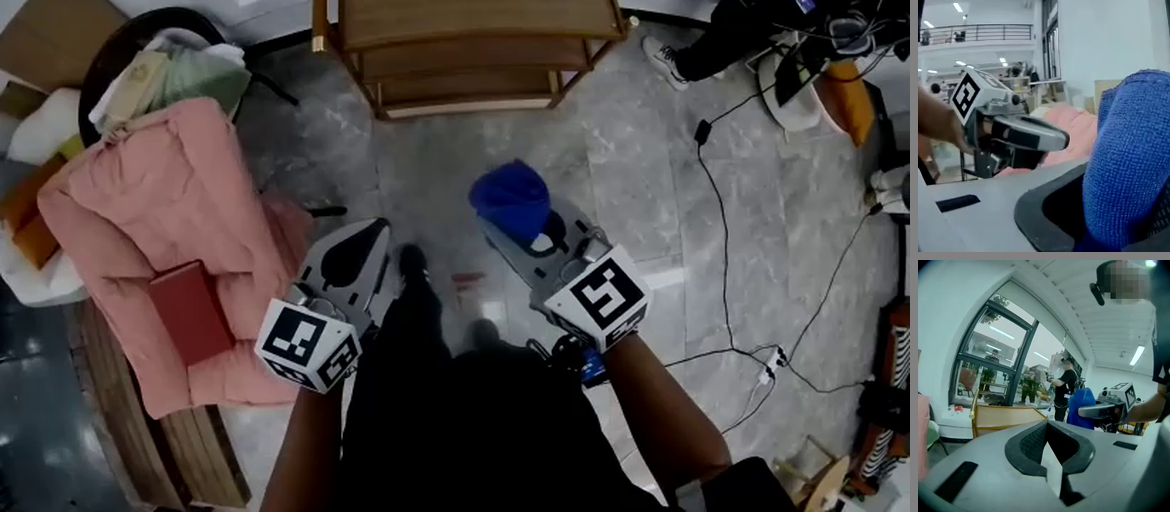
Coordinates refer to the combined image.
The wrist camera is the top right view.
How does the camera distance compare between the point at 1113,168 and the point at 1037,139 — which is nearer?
the point at 1113,168

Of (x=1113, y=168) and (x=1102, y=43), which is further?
(x=1102, y=43)

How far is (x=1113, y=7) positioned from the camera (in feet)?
3.294

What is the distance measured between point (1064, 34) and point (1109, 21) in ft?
4.883

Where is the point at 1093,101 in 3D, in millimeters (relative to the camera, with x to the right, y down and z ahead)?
(613, -298, 1804)

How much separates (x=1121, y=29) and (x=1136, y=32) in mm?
205

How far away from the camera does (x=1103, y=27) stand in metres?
1.242

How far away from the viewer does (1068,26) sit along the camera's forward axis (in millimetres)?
2202

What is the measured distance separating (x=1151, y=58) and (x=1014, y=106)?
1.044 m

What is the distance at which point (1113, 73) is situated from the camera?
127.4 centimetres

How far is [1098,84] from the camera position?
1.590m

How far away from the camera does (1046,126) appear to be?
205 mm

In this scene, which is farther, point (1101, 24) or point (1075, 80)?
point (1075, 80)

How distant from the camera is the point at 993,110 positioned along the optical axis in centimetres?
19.2

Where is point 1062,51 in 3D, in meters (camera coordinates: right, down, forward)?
(0.273, -1.436, 2.673)

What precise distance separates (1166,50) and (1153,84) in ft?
3.996

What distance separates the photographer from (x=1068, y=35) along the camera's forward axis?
2.257 m
